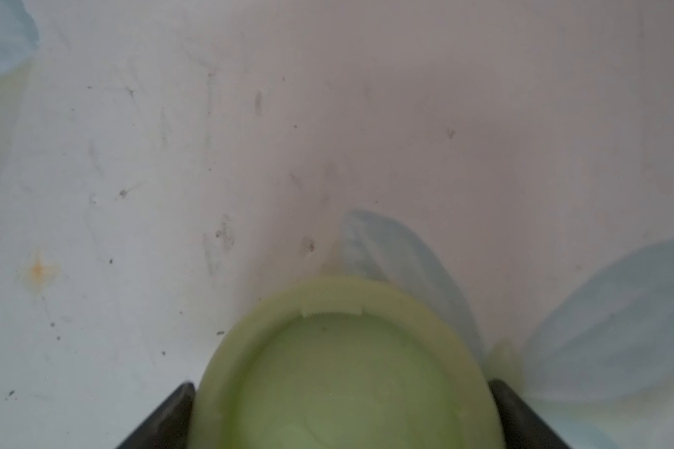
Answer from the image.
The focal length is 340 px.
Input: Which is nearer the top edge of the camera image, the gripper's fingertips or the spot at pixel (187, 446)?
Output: The gripper's fingertips are nearer the top of the camera image than the spot at pixel (187, 446).
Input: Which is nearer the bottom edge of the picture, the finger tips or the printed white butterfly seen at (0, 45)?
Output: The finger tips are closer to the bottom edge than the printed white butterfly seen at (0, 45).
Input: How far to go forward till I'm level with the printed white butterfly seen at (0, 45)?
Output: Approximately 7.2 cm.
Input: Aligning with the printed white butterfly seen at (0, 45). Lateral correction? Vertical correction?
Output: The move is 12.7 cm left and 8.1 cm up.
